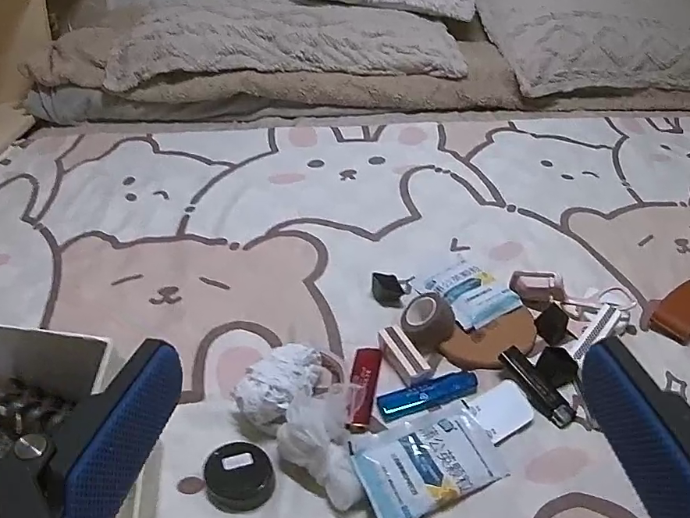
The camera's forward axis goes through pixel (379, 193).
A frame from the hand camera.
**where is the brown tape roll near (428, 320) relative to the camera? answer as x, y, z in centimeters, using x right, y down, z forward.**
(4.2, 9.5, 39.1)

